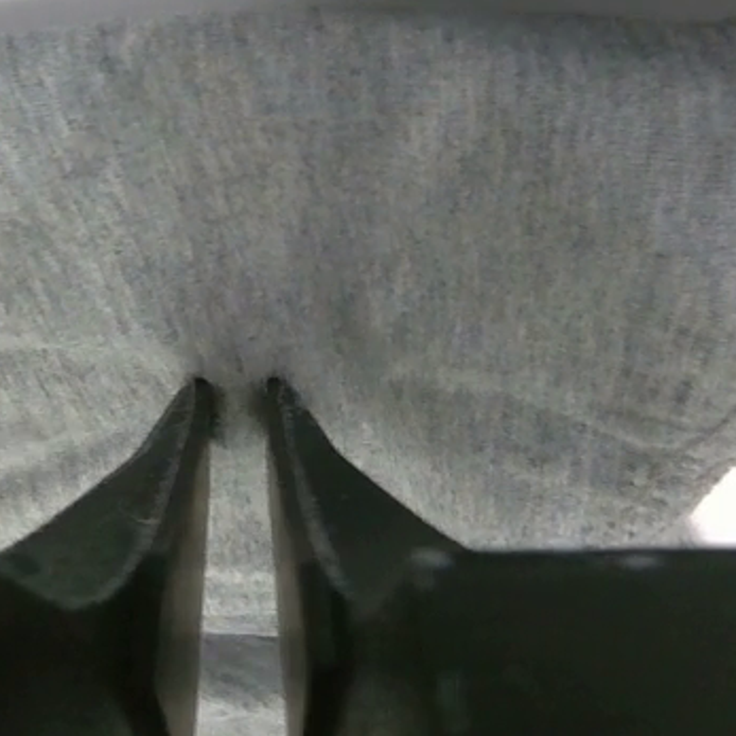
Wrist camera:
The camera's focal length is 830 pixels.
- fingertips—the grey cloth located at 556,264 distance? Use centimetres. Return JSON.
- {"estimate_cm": 5.9}
